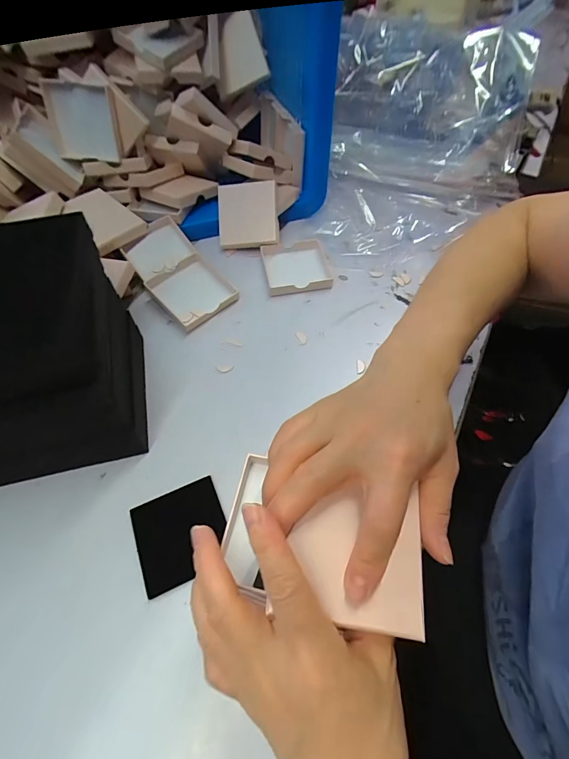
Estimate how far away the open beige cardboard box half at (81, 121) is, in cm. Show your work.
Endpoints: (81, 82), (81, 161)
True span ≈ 9.5 cm
Span in pixels = 161 - 82 = 79 px
Focal length ≈ 360 px
Distance from the camera = focal length * true span / span in pixels = 360 * 9.5 / 79 = 43.3 cm
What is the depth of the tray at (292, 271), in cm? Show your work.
Endpoints: (264, 273), (328, 264)
True span ≈ 8.1 cm
Span in pixels = sqrt((328 - 264)^2 + (273 - 264)^2) = 65 px
Distance from the camera = focal length * true span / span in pixels = 360 * 8.1 / 65 = 44.9 cm
